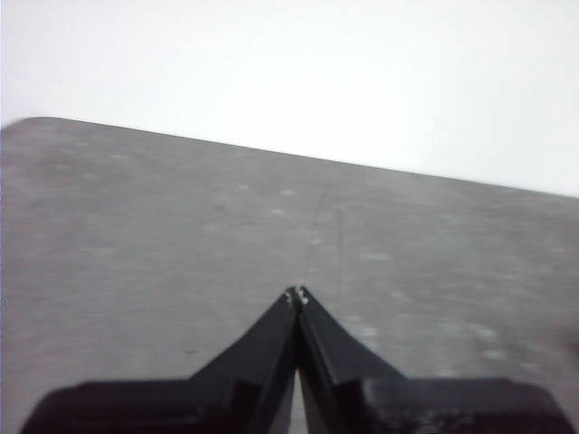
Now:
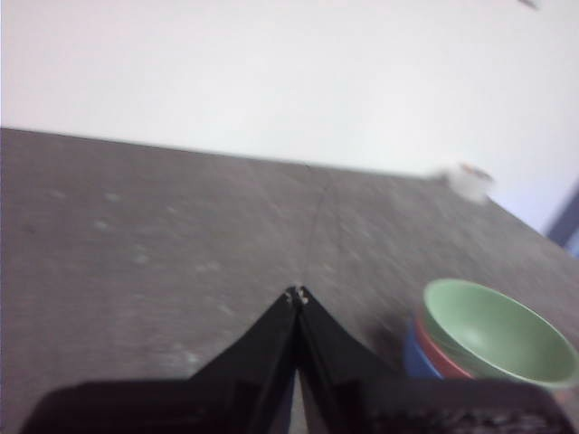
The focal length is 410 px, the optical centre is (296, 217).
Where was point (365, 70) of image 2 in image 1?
[550, 75]
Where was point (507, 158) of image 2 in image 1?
out of view
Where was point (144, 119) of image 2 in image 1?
[314, 134]
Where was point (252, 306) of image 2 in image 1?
[429, 297]
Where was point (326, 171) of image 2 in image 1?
[498, 190]
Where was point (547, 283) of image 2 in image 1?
out of view
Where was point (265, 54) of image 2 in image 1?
[436, 64]
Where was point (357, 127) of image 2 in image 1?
[538, 141]
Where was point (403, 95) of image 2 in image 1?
out of view
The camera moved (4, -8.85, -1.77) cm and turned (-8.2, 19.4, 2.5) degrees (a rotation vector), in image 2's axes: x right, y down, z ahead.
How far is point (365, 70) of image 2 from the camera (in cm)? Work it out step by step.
Same point in image 1: (550, 75)
Lens distortion: small
With the camera's turn undone = (550, 75) rotated by (8.2, -19.4, -2.5) degrees = (388, 22)
Parallax in y = 22 − 70 = -48 px
Pixels from centre = 22 − 217 = -195 px
Depth = (focal length × move down − pixels from centre × move ahead) / parallax = (410 × (-8.85) − (-195) × (-1.77)) / (-48) = (-3628.5 − 345.15) / (-48) = -3973.65 / (-48) = 82.8 cm
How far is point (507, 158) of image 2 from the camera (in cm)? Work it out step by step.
Same point in image 1: out of view, so can't triangulate
Depth by eye ≈ 116.3 cm
